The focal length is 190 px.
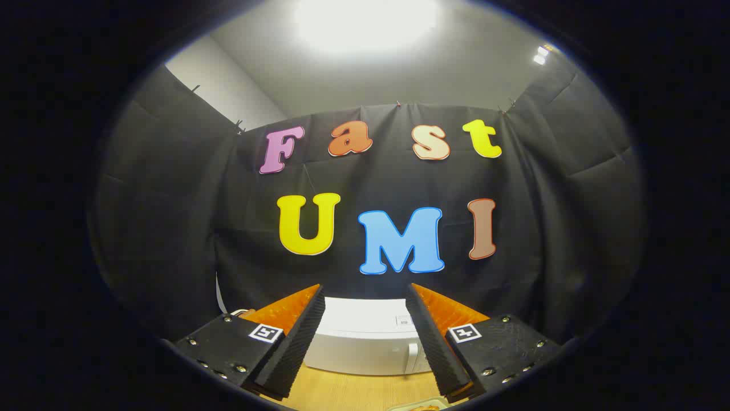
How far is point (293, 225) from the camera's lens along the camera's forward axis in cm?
76.6

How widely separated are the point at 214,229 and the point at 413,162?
110.2cm

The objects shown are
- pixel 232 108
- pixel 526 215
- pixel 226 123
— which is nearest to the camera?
pixel 526 215

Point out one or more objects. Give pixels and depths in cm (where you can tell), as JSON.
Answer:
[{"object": "food", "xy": [422, 409]}, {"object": "microwave", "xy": [365, 337], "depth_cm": 34.8}, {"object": "pale vertical handle", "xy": [412, 357]}, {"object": "wooden table", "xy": [353, 391]}]

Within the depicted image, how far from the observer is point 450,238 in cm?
68.4

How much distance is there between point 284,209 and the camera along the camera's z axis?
786mm

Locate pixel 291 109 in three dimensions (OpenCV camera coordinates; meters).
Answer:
(-1.034, -1.543, 1.929)

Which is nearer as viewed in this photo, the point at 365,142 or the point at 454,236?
the point at 454,236

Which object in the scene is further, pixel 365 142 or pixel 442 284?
pixel 365 142

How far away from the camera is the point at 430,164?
2.501ft

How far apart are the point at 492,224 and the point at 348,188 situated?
647mm

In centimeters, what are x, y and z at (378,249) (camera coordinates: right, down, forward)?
(3.4, 16.3, 70.8)

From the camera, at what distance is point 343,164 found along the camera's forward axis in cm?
81.5

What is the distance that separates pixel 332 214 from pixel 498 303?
89.7cm

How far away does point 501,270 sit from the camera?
63.8 cm

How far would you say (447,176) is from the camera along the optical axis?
2.426 ft

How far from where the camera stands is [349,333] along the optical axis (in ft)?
1.189

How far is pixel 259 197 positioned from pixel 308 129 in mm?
492
